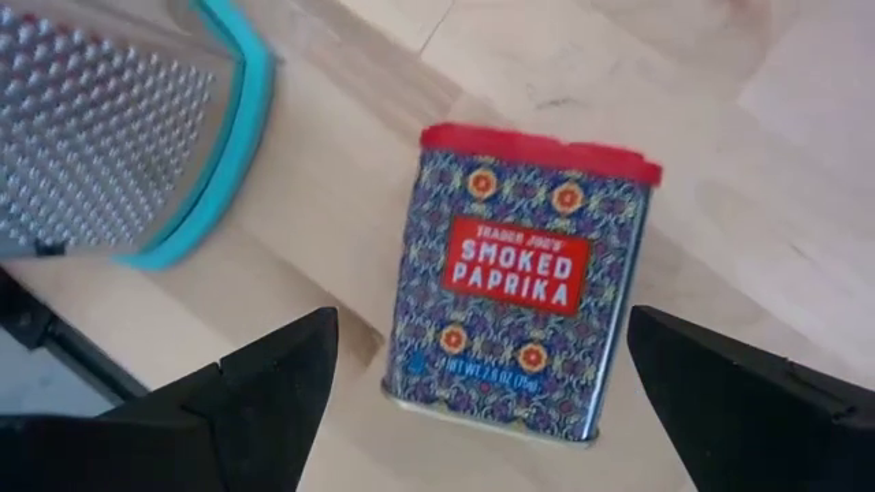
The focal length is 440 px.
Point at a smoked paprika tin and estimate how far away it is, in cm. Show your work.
Pixel: (527, 216)
Endpoints: (492, 427), (544, 136)
Size in pixels = sqrt((544 - 492)**2 + (427 - 136)**2) = 296 px
Actual size ~ 7.8 cm
Distance = focal length * actual size / size in pixels = 440 * 7.8 / 296 = 11.6 cm
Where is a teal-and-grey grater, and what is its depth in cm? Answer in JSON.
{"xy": [134, 96], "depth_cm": 12.7}
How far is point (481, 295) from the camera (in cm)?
11.7
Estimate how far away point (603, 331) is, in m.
0.113
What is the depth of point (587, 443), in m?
0.117
